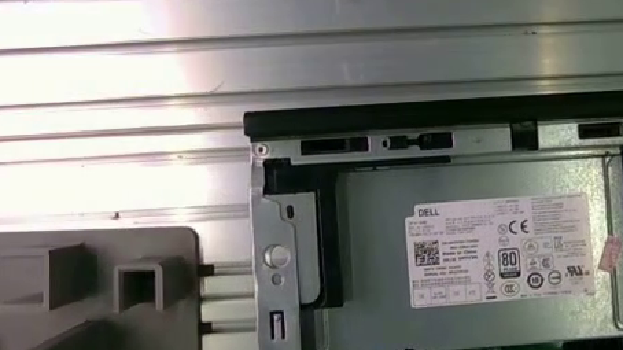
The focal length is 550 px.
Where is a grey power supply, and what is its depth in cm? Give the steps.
Location: (471, 251)
Edges: (344, 263), (603, 243)
Size in the image = √((603 - 344)² + (263 - 243)²) = 260 px
True size ≈ 10.8 cm
Depth = focal length × true size / size in the image = 550 × 10.8 / 260 = 22.8 cm
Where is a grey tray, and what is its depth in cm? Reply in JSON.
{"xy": [61, 319], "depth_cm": 36.8}
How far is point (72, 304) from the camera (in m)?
0.369
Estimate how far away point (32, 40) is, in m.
0.382
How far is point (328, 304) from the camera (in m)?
0.213
